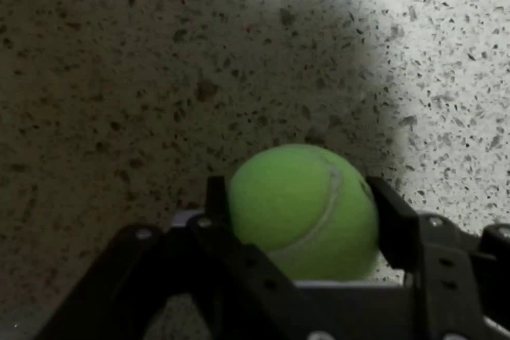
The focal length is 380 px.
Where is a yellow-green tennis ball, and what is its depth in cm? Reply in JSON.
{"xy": [302, 206], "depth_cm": 13.3}
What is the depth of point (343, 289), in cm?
9.5
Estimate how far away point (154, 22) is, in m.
0.181
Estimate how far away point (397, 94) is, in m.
0.197
